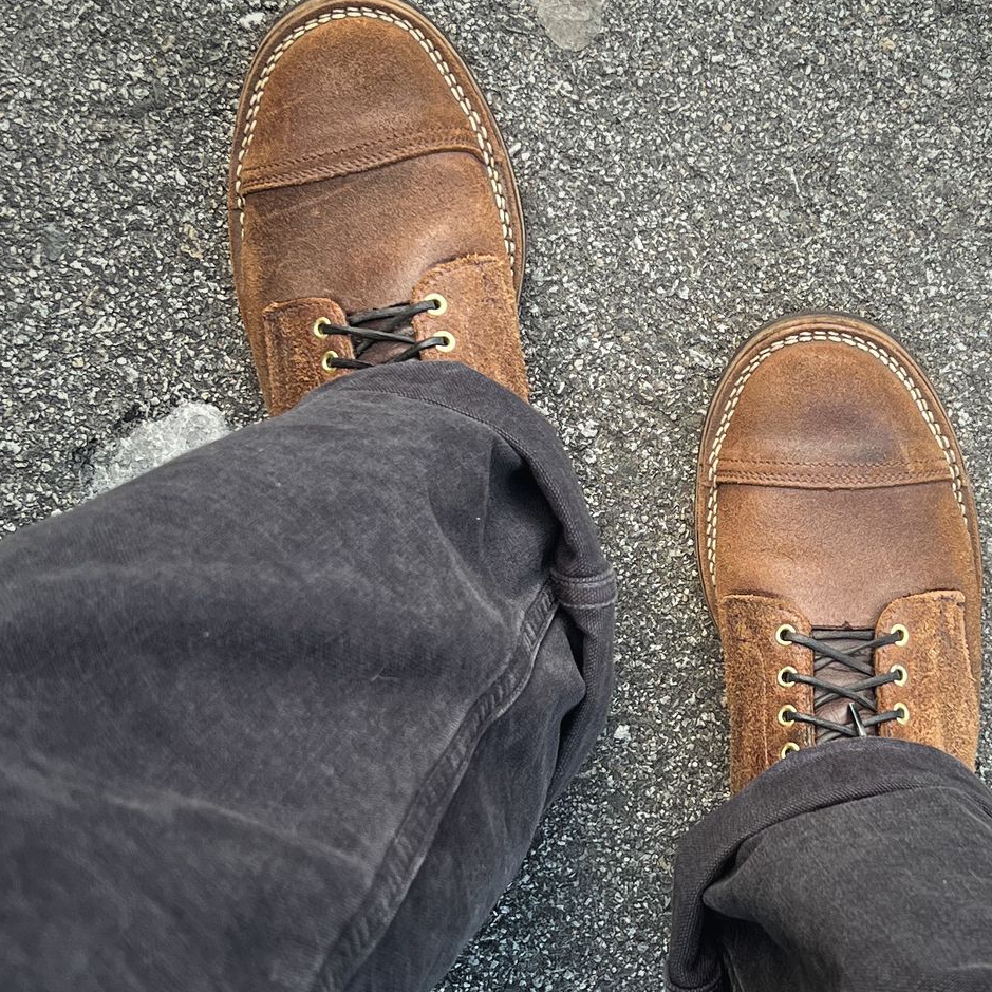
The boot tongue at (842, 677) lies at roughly 46 centimetres from the camera.
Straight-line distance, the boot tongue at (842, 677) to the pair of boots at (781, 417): 10 centimetres.
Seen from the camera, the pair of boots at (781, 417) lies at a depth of 46 centimetres.
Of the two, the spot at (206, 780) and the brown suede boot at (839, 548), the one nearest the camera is the spot at (206, 780).
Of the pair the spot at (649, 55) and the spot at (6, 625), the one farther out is the spot at (649, 55).
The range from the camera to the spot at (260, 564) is 30 centimetres.
